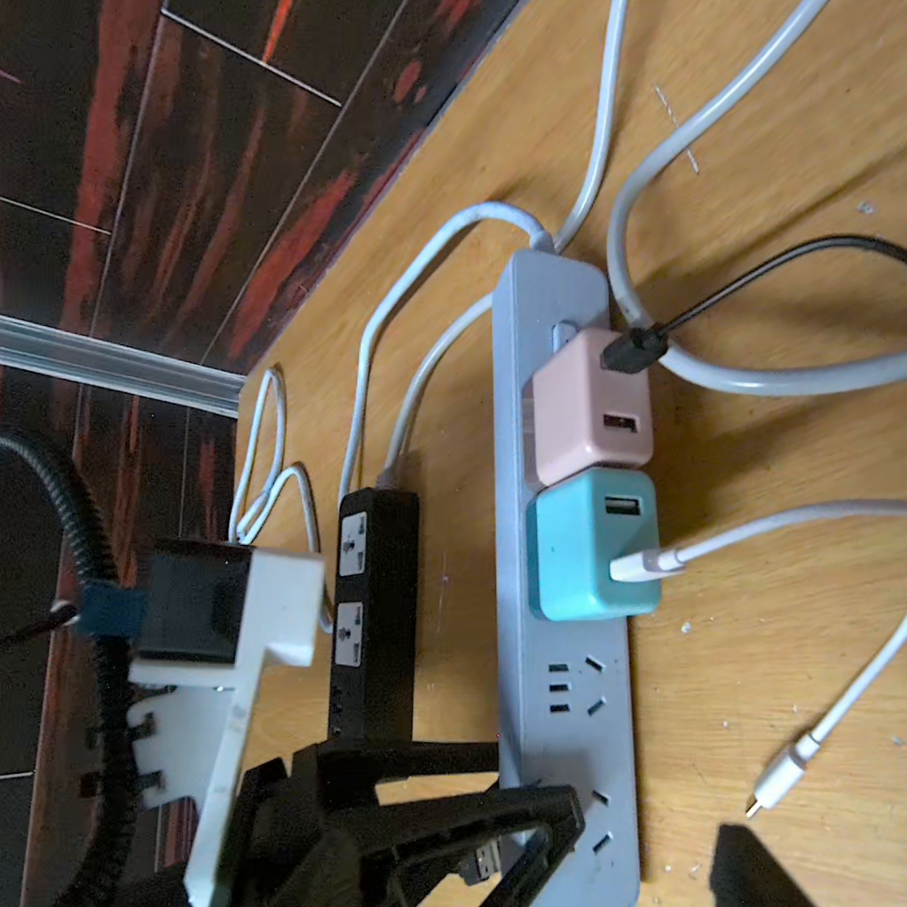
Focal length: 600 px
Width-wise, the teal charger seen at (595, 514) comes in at 38 mm.
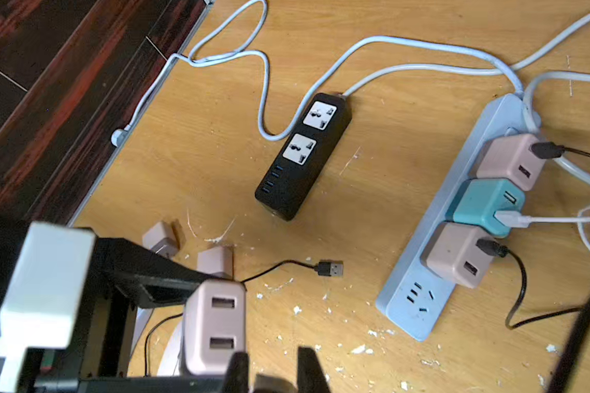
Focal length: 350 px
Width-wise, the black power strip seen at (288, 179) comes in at 54 mm.
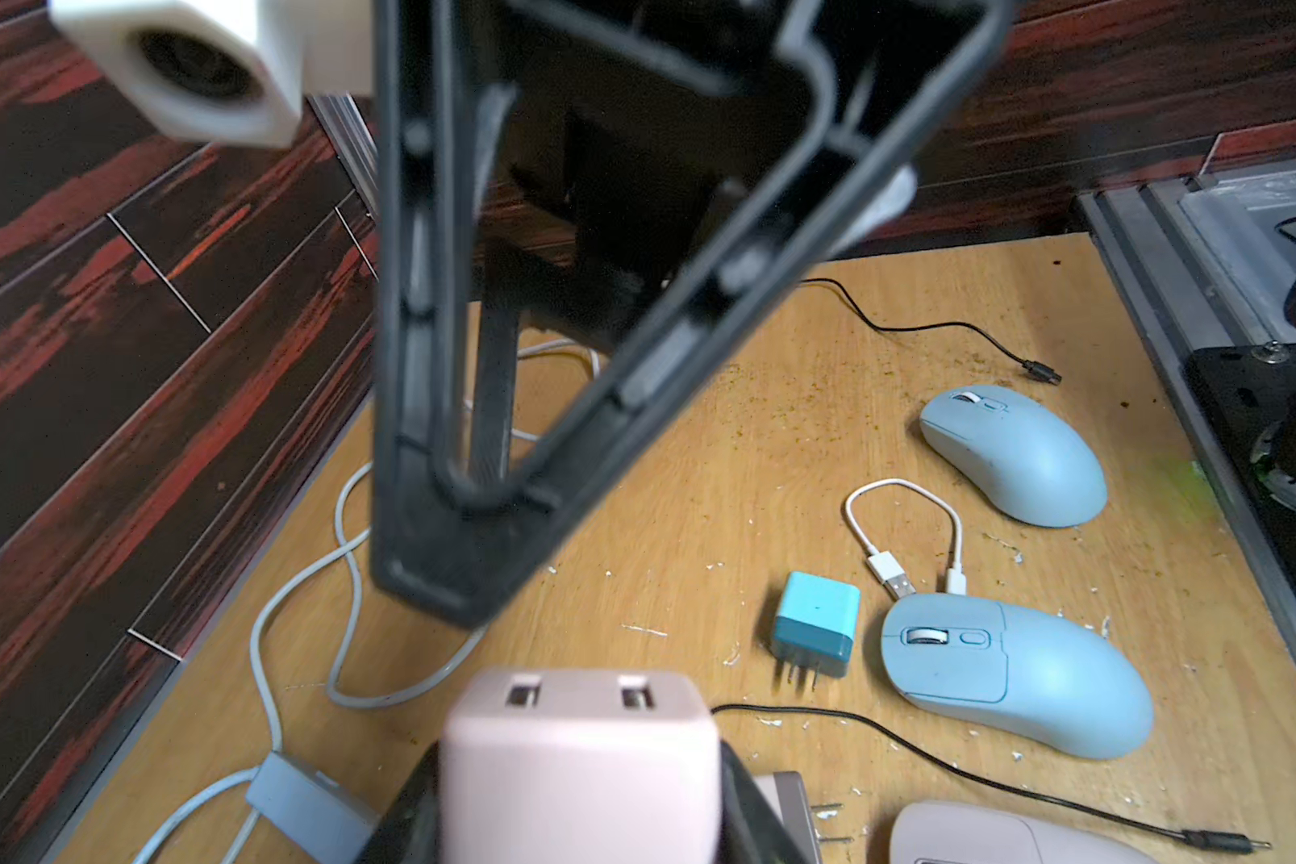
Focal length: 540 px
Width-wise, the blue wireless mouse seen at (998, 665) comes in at 55 mm.
